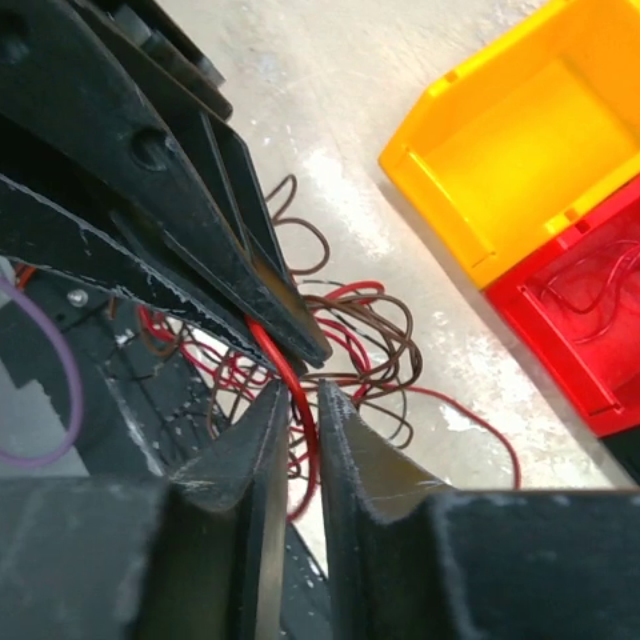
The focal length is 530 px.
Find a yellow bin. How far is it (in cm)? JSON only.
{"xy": [542, 126], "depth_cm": 39.1}
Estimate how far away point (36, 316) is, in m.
0.41
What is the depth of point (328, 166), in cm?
40.9
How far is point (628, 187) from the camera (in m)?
0.31
